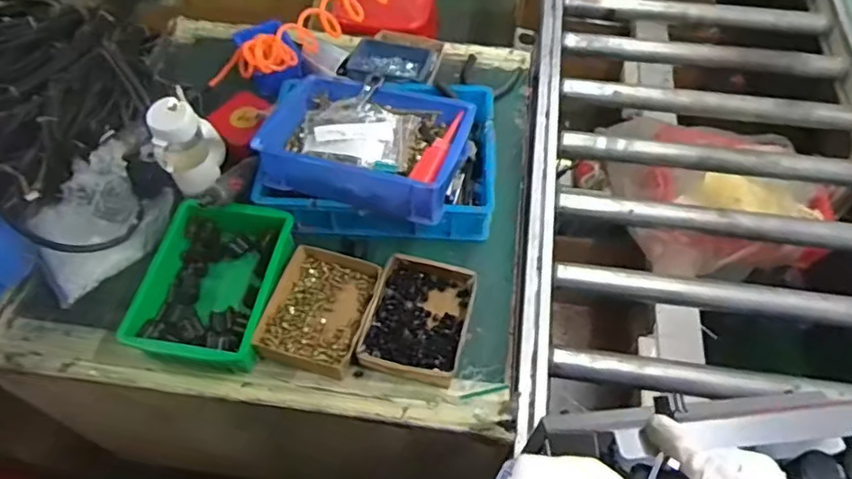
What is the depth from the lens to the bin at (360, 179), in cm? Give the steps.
Edge pixels: (264, 121), (458, 167)
True size parallel to the image plane ≈ 31.1 cm
Size in pixels = √((458 − 264)² + (167 − 121)²) = 199 px
Focal length ≈ 590 px
Depth = focal length × true size / size in pixels = 590 × 31.1 / 199 = 92.2 cm
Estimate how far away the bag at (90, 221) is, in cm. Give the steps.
Edge pixels: (44, 275), (173, 189)
True size parallel to the image plane ≈ 24.2 cm
Size in pixels = √((173 − 44)² + (275 − 189)²) = 155 px
Depth = focal length × true size / size in pixels = 590 × 24.2 / 155 = 92.1 cm
